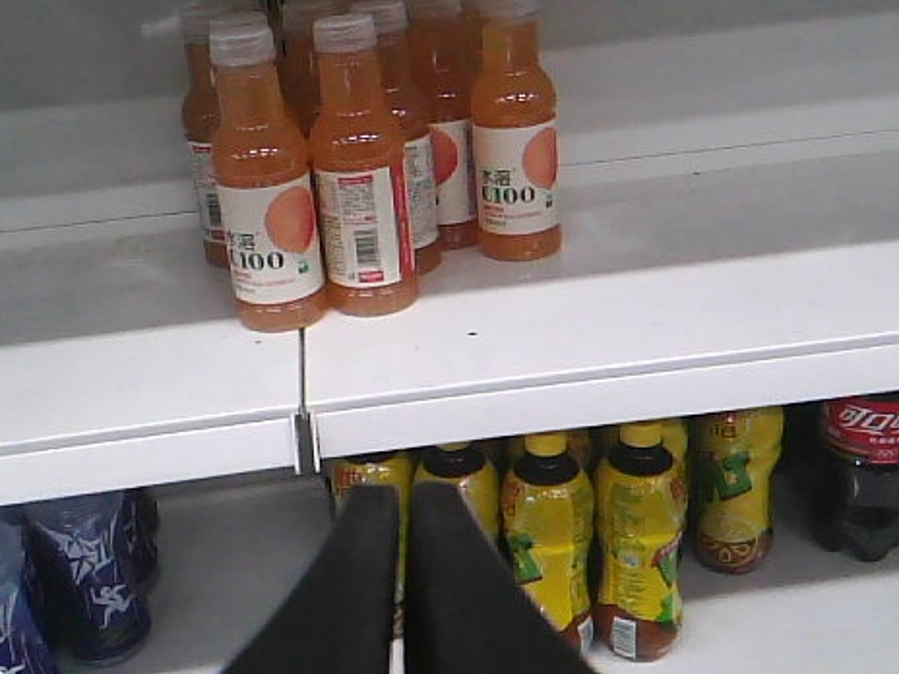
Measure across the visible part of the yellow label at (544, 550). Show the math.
Actual size ≈ 5.7 cm
Endpoints: (510, 550), (588, 550)
Size in pixels = 588 - 510 = 78 px
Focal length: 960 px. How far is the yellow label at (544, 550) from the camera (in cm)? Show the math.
Depth = focal length × actual size / size in pixels = 960 × 5.7 / 78 = 70.2 cm
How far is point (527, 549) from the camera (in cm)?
70.5
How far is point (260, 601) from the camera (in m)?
0.853
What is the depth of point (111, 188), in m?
0.843
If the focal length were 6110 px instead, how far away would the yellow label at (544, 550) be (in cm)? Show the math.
Depth = focal length × actual size / size in pixels = 6110 × 5.7 / 78 = 446.5 cm
